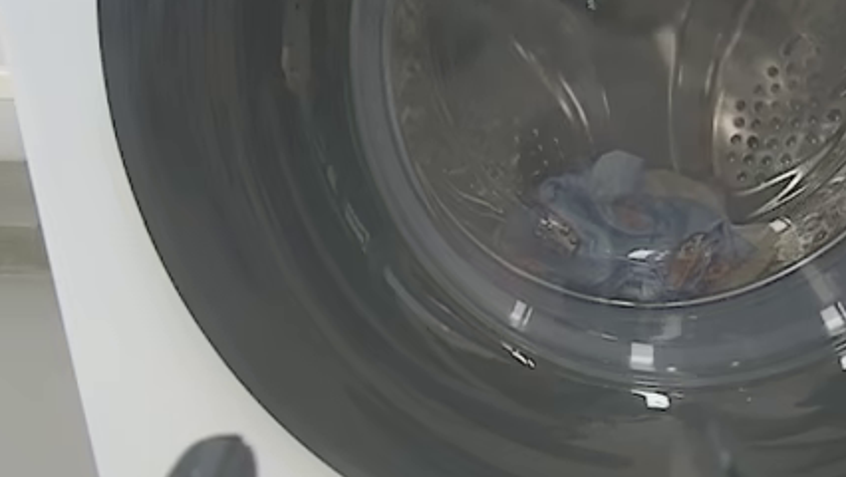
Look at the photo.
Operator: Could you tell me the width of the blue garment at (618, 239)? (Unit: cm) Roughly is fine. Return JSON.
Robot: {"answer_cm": 6}
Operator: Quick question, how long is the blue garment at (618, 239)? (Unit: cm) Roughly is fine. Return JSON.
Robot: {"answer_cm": 11}
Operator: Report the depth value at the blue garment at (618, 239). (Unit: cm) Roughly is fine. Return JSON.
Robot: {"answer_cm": 50}
